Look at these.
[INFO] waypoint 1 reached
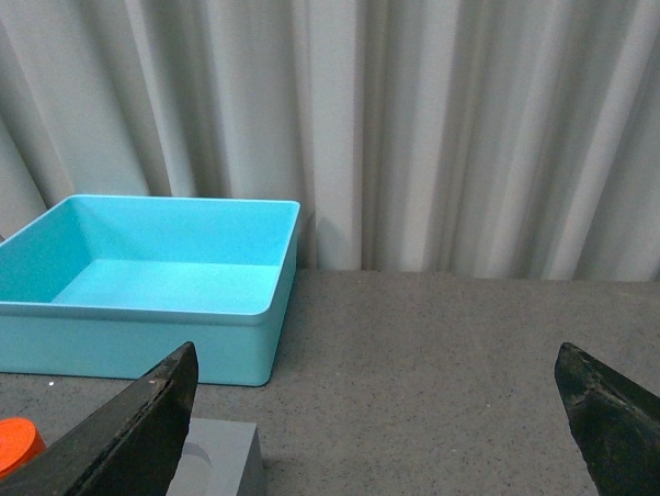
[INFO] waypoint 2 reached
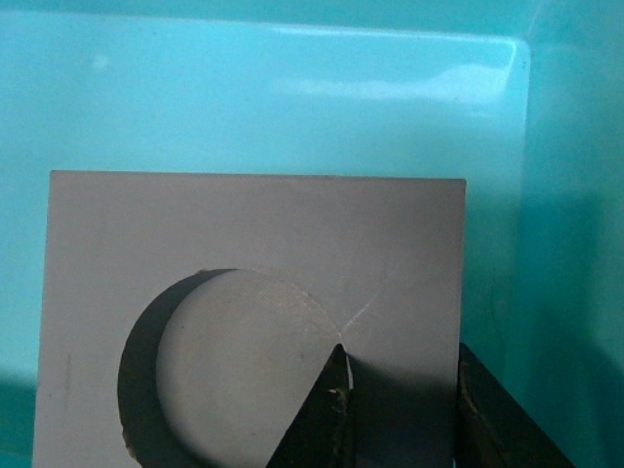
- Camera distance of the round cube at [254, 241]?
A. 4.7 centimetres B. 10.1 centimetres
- B.
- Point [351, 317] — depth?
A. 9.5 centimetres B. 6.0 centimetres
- A.
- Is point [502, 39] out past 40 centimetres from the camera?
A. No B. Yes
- A.
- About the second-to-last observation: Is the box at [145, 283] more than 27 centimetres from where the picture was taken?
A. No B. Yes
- B.
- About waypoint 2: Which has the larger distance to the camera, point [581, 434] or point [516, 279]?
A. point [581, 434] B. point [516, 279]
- B.
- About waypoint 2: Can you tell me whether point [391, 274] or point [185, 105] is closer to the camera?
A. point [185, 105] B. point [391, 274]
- B.
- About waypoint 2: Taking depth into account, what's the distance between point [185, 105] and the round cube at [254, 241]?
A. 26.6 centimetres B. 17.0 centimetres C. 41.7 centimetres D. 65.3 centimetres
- B.
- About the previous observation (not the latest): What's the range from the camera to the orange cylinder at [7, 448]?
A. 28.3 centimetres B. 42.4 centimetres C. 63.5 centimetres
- A.
